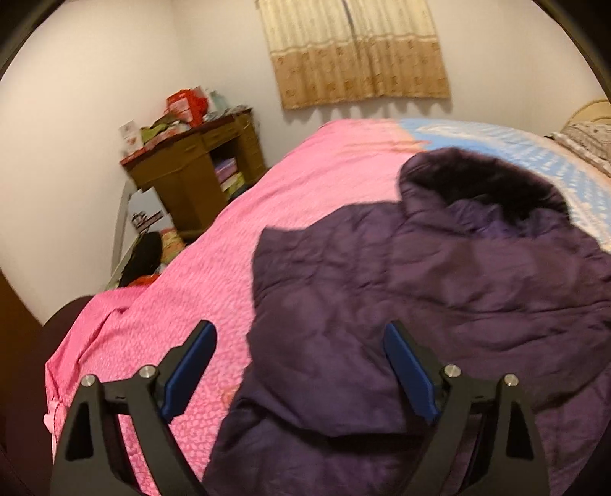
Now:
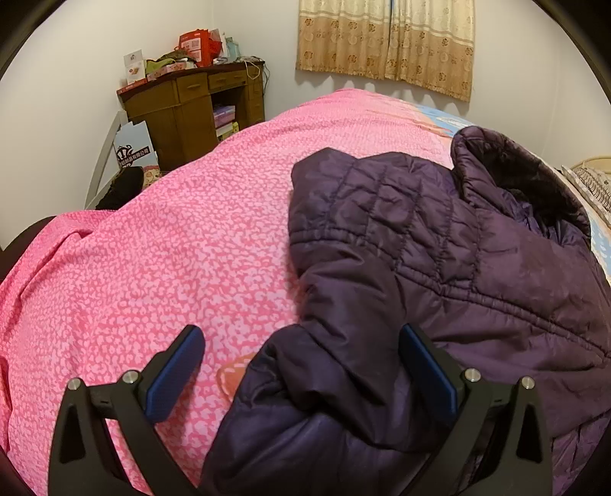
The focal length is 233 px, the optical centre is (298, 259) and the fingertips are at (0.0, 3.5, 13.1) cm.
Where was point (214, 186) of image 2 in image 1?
[212, 266]
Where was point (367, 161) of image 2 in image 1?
[315, 227]
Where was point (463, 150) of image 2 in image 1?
[406, 186]
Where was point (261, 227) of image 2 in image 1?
[247, 295]
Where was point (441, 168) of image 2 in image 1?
[391, 206]
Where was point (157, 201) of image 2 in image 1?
[173, 285]
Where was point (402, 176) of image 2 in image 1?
[345, 230]
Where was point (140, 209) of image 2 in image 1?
[162, 291]
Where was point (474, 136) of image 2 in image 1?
[418, 165]
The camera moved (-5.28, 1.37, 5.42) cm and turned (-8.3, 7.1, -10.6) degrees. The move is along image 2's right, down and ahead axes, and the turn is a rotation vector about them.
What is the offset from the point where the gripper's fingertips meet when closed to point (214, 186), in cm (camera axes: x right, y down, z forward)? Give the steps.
Same point in image 1: (212, 266)
Lens distortion: small
Without the rotation = (212, 266) rotated by (8.3, -7.1, 10.6) degrees = (180, 212)
Shift in x = 180 - 214 = -34 px
Pixels from centre = 180 - 298 = -118 px
Depth = (focal length * move right - pixels from centre * move ahead) / shift = (233 * (-5.28) - (-118) * 5.42) / (-34) = (-1230.24 - (-639.56)) / (-34) = -590.68 / (-34) = 17.4 cm
Right of the camera ≈ -6.8 cm
Down from the camera ≈ -6.0 cm
From the fingertips = (right, down, depth) - fingertips = (-6.8, -6.0, 17.4) - (0.0, 3.5, 13.1) = (-6.8, -9.5, 4.3) cm
Between the fingers? no
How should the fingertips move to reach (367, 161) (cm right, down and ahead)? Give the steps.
Same point in image 1: (315, 227)
Lens distortion: too large to triangulate
Depth by eye ≈ 15.1 cm
Right of the camera ≈ 5.0 cm
Down from the camera ≈ -7.0 cm
From the fingertips = (right, down, depth) - fingertips = (5.0, -7.0, 15.1) - (0.0, 3.5, 13.1) = (5.0, -10.5, 2.0) cm
Between the fingers? no
